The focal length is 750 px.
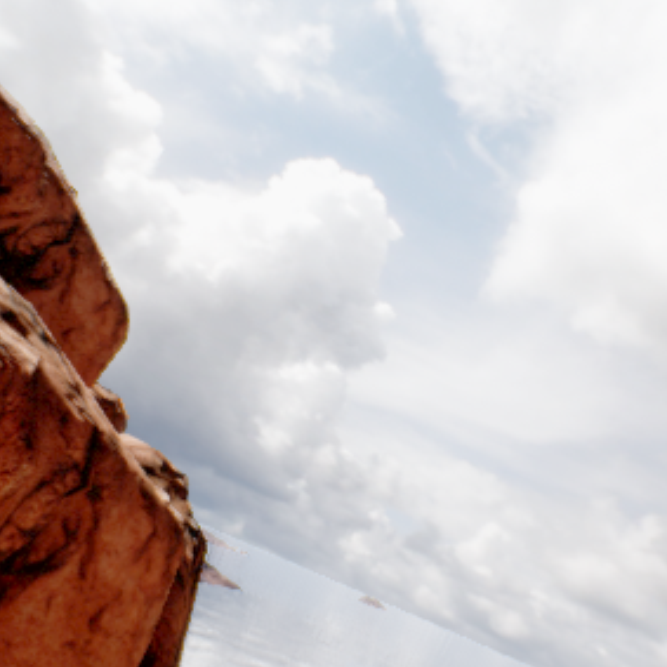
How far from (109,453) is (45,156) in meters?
13.6

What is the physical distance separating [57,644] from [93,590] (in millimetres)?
1544

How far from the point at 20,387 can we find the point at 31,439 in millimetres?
1498

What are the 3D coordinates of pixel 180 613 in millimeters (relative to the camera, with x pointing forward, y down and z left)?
(32017, 11944, 6426)

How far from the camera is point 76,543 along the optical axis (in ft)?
64.4

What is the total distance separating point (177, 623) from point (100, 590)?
12.1 m

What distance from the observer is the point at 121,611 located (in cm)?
2165

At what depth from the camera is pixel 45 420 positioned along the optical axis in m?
17.0

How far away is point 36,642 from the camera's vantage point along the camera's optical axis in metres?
18.7

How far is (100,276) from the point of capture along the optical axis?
1396 inches

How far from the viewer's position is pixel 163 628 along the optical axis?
2972 centimetres

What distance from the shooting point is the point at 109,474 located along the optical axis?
20.8 metres

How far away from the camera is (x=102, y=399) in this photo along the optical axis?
56.8 m

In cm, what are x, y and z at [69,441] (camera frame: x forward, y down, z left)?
(1752, 252, 601)

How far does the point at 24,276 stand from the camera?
31225 mm

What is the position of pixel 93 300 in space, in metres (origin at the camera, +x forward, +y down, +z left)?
(35.13, -1.43, 10.93)
